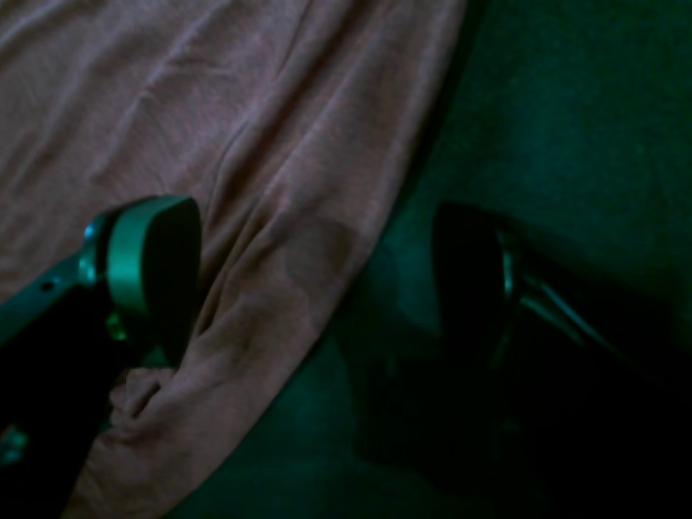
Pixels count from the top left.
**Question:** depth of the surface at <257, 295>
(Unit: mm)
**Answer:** 161

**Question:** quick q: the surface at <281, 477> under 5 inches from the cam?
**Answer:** no

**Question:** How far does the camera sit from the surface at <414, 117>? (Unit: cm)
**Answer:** 12.2

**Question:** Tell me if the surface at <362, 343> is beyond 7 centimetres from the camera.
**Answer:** yes

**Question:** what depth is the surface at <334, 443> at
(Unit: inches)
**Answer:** 6.2

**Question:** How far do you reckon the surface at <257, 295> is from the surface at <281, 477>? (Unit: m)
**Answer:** 0.085

